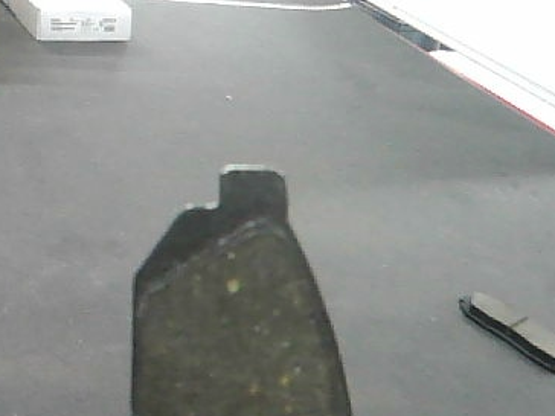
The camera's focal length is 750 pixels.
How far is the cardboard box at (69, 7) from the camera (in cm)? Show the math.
True size ~ 18.4 cm
Opposite edges: (8, 7), (128, 7)
Size in pixels = 128 - 8 = 120 px
Depth = focal length * true size / size in pixels = 750 * 18.4 / 120 = 115.0 cm
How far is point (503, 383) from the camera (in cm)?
58.0
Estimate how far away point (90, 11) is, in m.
1.07
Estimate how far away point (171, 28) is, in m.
1.22
